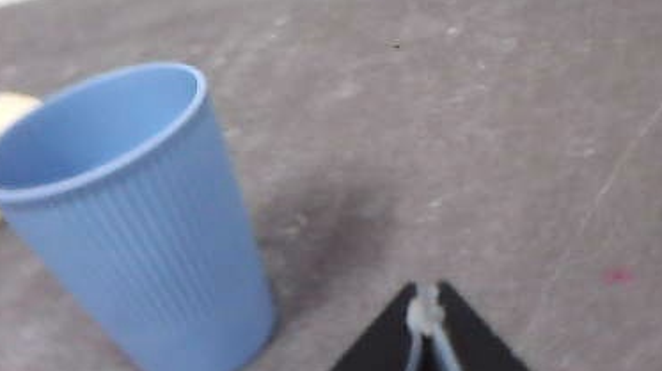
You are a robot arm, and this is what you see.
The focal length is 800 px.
Width of the cup at (139, 222) please.
=> 6.9 cm
Guess the length of the cup at (139, 222).
=> 12.3 cm
How far off is the cup at (139, 222) from whoever took this picture?
=> 26.1 cm
